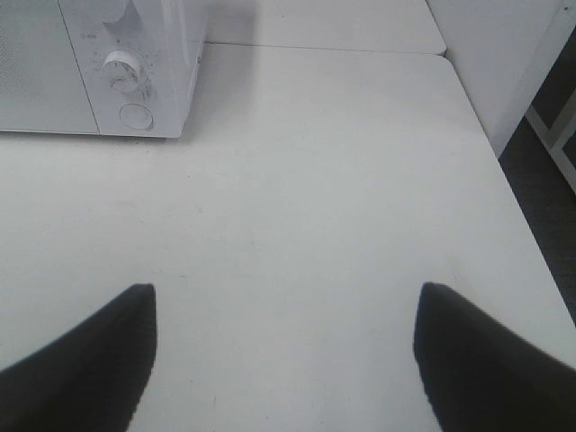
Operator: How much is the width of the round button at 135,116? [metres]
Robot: About 0.036 m.
